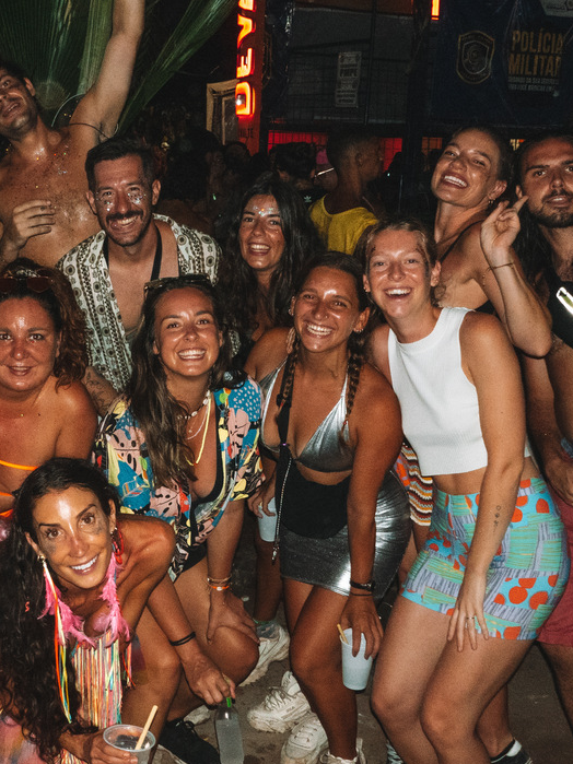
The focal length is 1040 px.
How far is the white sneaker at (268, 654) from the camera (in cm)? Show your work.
Edge pixels: (270, 621), (251, 684)
Real size across the line of sight ≈ 20.4 cm
Size in pixels = √((270 − 251)² + (684 − 621)²) = 66 px
Distance from the camera = focal length × real size ÷ size in pixels = 1040 × 20.4 ÷ 66 = 321.5 cm
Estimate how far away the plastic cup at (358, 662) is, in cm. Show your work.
Edge pixels: (351, 628), (355, 691)
Real size across the line of sight ≈ 13.9 cm
Size in pixels = √((355 − 351)² + (691 − 628)²) = 63 px
Distance from the camera = focal length × real size ÷ size in pixels = 1040 × 13.9 ÷ 63 = 229.5 cm
